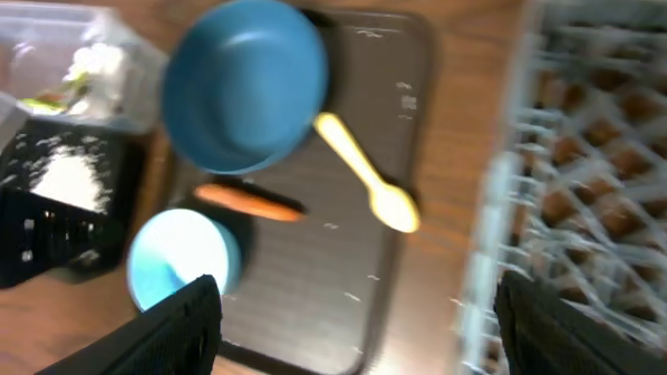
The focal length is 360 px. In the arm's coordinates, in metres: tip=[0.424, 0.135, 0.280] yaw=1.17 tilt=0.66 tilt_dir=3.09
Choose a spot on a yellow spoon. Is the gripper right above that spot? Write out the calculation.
Yellow spoon: at (393, 207)
Spot straight below the gripper: (422, 258)
Offset right in the picture ≈ -0.026 m
Offset up in the picture ≈ 0.050 m
Picture right, in the arm's axes = (cos(yaw), sin(yaw)) = (cos(1.17), sin(1.17)) = (0.390, 0.921)
Picture up, in the arm's axes = (-sin(yaw), cos(yaw)) = (-0.921, 0.390)
Move = offset right × picture right + offset up × picture up = -0.026 × (0.390, 0.921) + 0.050 × (-0.921, 0.390) = (-0.056, -0.004) m
Target = tip + move = (0.424, 0.135) + (-0.056, -0.004) = (0.368, 0.131) m
Length of the move = √((-0.056)² + (-0.004)²) = 0.056 m
Lined up (within 0.02 m)? 0.056 ≥ 0.02, so no
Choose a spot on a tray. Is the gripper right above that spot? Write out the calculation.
Tray: at (303, 308)
Spot straight below the gripper: (422, 258)
Offset right in the picture ≈ -0.127 m
Offset up in the picture ≈ -0.056 m
Picture right, in the arm's axes = (cos(yaw), sin(yaw)) = (cos(1.17), sin(1.17)) = (0.390, 0.921)
Picture up, in the arm's axes = (-sin(yaw), cos(yaw)) = (-0.921, 0.390)
Move = offset right × picture right + offset up × picture up = -0.127 × (0.390, 0.921) + (-0.056) × (-0.921, 0.390) = (0.002, -0.139) m
Target = tip + move = (0.424, 0.135) + (0.002, -0.139) = (0.426, -0.004) m
Length of the move = √(0.002² + (-0.139)²) = 0.139 m
Lined up (within 0.02 m)? 0.139 ≥ 0.02, so no
